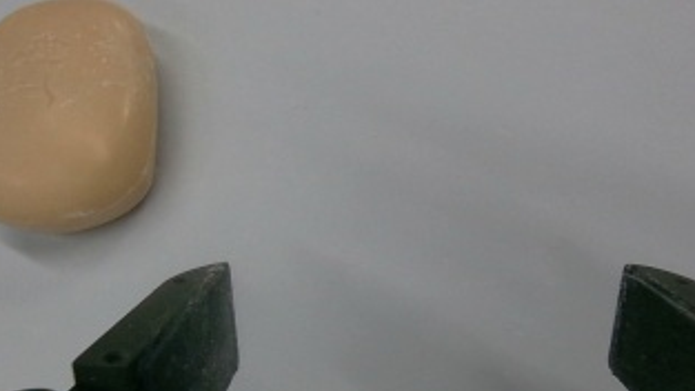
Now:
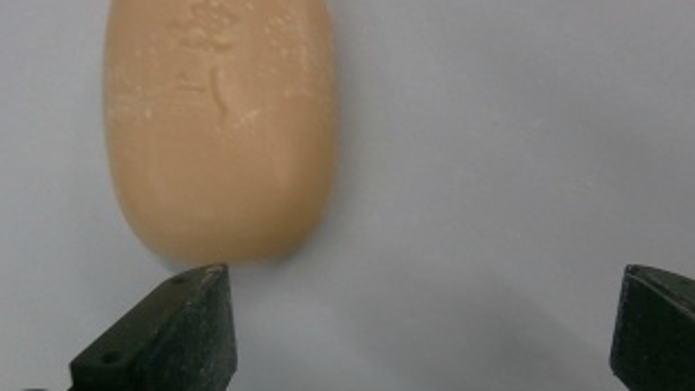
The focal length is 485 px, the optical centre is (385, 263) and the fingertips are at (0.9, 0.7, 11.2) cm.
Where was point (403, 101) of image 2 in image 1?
[219, 104]
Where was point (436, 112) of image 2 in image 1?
[246, 107]
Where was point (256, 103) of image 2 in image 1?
[78, 91]
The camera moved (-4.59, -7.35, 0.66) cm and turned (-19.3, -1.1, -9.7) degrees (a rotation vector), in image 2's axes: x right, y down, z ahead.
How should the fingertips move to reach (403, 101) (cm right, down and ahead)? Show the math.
Same point in image 1: (219, 104)
Lens distortion: small
Without the rotation = (219, 104) rotated by (19.3, 1.1, 9.7) degrees = (247, -139)
Disparity in y = -139 - 101 = -240 px
Pixels from centre = -139 - 263 = -402 px
Depth = (focal length * move down - pixels from centre * move ahead) / disparity = (485 * (-7.35) - (-402) * 0.66) / (-240) = (-3564.75 - (-265.32)) / (-240) = -3299.43 / (-240) = 13.7 cm
Right of the camera = (x - centre x) * depth / focal length = (403 - 385) * 13.7 / 485 = 0.5 cm
Down from the camera = (y - centre y) * depth / focal length = (101 - 263) * 13.7 / 485 = -4.6 cm
From the fingertips = (right, down, depth) - fingertips = (0.5, -4.6, 13.7) - (0.9, 0.7, 11.2) = (-0.4, -5.3, 2.5) cm
Between the fingers? no
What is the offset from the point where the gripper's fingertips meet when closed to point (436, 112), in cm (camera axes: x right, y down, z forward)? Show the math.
Same point in image 1: (246, 107)
Lens distortion: small
Without the rotation = (246, 107) rotated by (19.3, 1.1, 9.7) degrees = (278, -129)
Disparity in y = -129 - 112 = -241 px
Pixels from centre = -129 - 263 = -392 px
Depth = (focal length * move down - pixels from centre * move ahead) / disparity = (485 * (-7.35) - (-392) * 0.66) / (-241) = (-3564.75 - (-258.72)) / (-241) = -3306.03 / (-241) = 13.7 cm
Right of the camera = (x - centre x) * depth / focal length = (436 - 385) * 13.7 / 485 = 1.4 cm
Down from the camera = (y - centre y) * depth / focal length = (112 - 263) * 13.7 / 485 = -4.3 cm
From the fingertips = (right, down, depth) - fingertips = (1.4, -4.3, 13.7) - (0.9, 0.7, 11.2) = (0.5, -5.0, 2.5) cm
Between the fingers? no
